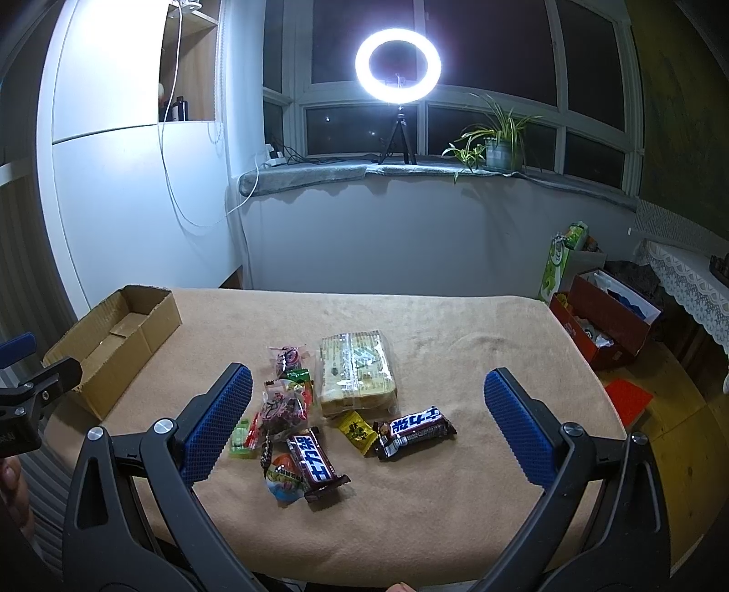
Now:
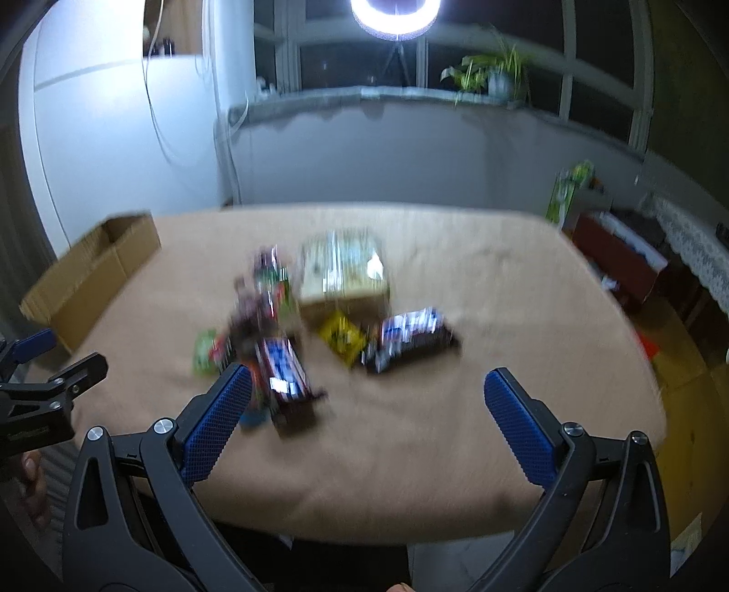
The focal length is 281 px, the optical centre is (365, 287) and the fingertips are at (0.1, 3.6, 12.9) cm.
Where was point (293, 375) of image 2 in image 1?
[319, 460]
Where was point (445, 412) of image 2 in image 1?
[442, 489]
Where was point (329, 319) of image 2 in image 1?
[347, 416]
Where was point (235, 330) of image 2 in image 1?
[268, 423]
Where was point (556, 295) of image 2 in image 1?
[543, 378]
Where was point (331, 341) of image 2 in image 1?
[349, 435]
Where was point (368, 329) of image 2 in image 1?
[380, 425]
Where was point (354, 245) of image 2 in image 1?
[366, 347]
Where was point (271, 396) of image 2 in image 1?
[302, 477]
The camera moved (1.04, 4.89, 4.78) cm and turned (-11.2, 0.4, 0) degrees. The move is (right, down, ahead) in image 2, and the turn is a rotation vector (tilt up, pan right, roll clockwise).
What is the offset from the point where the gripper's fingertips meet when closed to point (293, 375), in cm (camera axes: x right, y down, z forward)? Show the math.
Same point in image 1: (319, 460)
Lens distortion: too large to triangulate
Depth: about 18.4 cm
Right of the camera: about -5.0 cm
Down from the camera: about 6.1 cm
Offset = (right, down, depth) - fingertips = (-5.0, 6.1, 18.4) - (0.1, 3.6, 12.9) = (-5.1, 2.5, 5.5) cm
Between the fingers? no
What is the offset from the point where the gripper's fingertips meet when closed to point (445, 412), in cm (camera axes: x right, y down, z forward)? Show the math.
Same point in image 1: (442, 489)
Lens distortion: too large to triangulate
Depth: about 17.9 cm
Right of the camera: about 5.7 cm
Down from the camera: about 8.9 cm
Offset = (right, down, depth) - fingertips = (5.7, 8.9, 17.9) - (0.1, 3.6, 12.9) = (5.6, 5.3, 5.0) cm
Between the fingers? no
